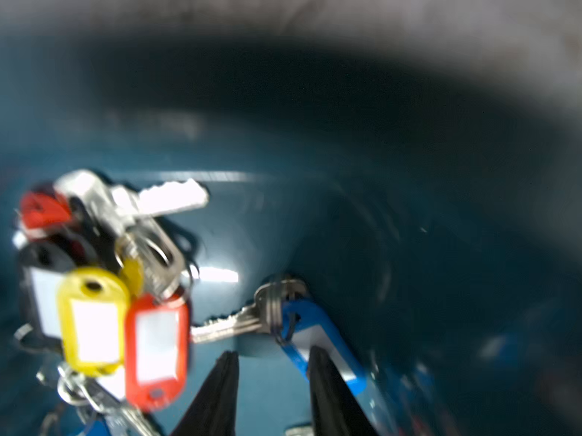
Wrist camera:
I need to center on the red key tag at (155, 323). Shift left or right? Left!
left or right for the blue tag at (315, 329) It's right for the blue tag at (315, 329).
